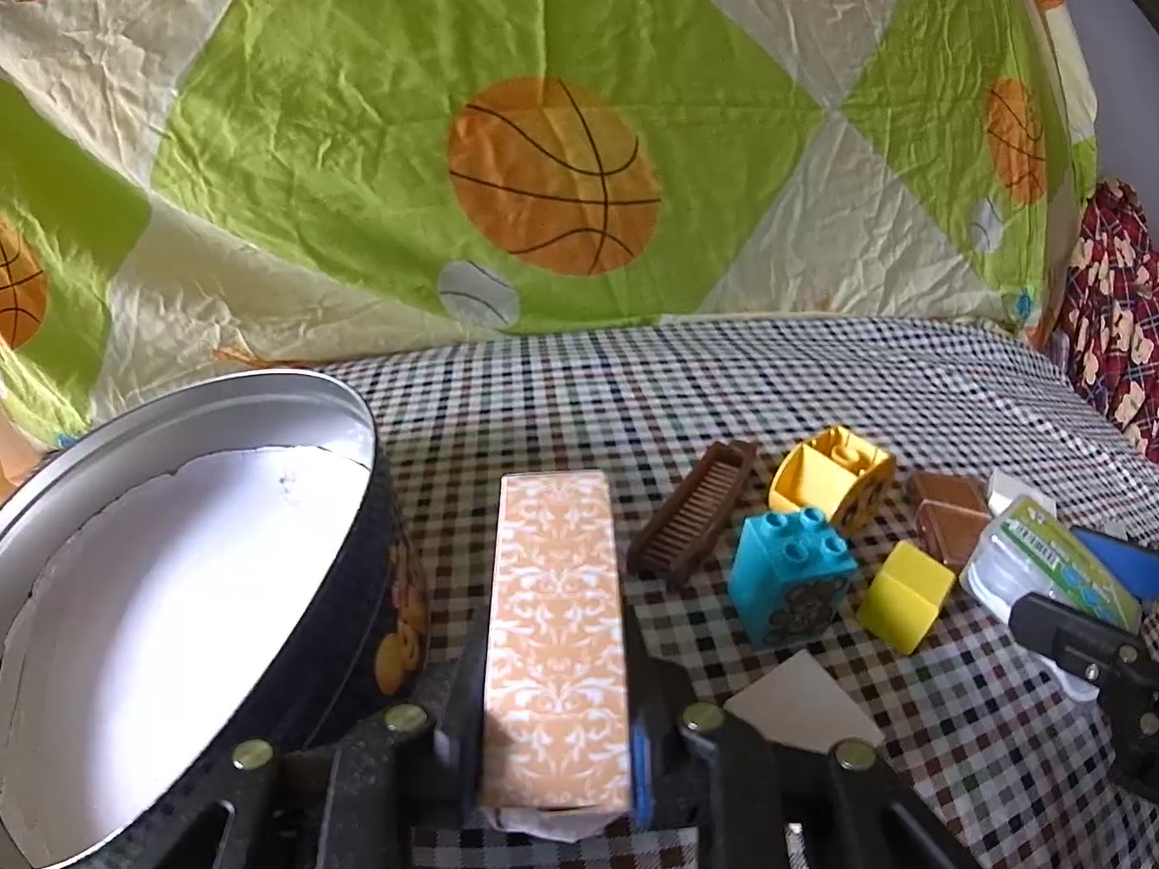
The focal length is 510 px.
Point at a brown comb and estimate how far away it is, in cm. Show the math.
Pixel: (694, 525)
Opposite edges: (671, 493), (722, 534)
Size in the image = √((722 − 671)² + (534 − 493)²) = 65 px
Real size ≈ 2.8 cm
Distance from the camera = focal length × real size / size in the image = 510 × 2.8 / 65 = 22.0 cm
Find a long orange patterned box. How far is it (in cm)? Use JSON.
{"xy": [557, 641], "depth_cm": 9.0}
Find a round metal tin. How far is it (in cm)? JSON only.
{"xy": [156, 583], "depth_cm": 19.3}
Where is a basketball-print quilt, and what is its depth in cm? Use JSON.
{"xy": [553, 178], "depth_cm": 30.7}
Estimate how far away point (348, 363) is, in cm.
38.5
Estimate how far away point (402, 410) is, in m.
0.319
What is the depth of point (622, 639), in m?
0.090
